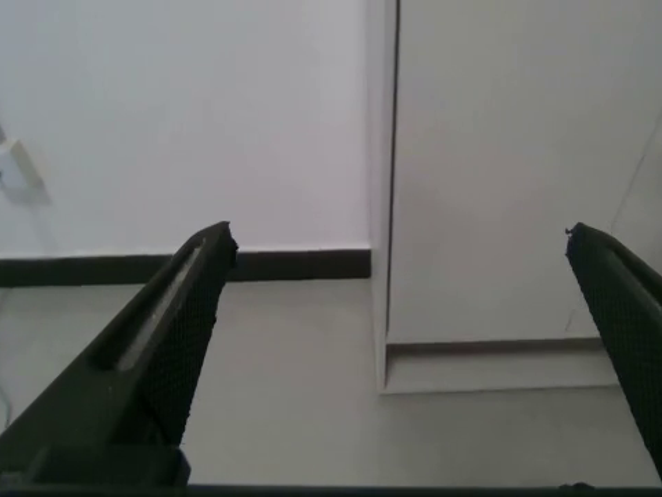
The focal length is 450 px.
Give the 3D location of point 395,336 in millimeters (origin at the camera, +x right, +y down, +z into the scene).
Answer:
(75, 103, 526)

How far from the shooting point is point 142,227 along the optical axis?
27.87 inches

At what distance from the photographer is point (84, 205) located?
0.686 meters

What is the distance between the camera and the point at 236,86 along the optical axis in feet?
1.896

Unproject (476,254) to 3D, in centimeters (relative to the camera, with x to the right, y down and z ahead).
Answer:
(14.5, 0.6, 44.3)

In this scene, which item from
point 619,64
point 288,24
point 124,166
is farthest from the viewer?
point 124,166

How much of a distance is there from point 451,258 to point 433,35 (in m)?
0.215

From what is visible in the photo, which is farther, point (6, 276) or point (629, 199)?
point (6, 276)

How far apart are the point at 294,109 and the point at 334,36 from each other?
0.103 meters

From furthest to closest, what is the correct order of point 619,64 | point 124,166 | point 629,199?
point 124,166 > point 629,199 > point 619,64

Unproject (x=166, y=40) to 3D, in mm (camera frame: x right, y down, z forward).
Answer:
(-195, -246, 550)

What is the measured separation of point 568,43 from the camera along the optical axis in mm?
313

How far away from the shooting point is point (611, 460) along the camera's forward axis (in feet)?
1.772

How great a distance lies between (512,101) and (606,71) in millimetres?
71

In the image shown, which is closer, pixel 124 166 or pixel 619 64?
pixel 619 64

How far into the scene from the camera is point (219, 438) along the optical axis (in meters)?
0.587

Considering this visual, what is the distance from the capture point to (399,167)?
378mm

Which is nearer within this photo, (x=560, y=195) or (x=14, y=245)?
(x=560, y=195)

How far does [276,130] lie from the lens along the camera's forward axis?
0.610 m

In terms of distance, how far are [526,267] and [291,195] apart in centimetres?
35.2

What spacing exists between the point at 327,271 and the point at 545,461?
0.416 meters

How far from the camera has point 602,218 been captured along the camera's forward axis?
41.0 cm

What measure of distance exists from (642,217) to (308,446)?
461 mm
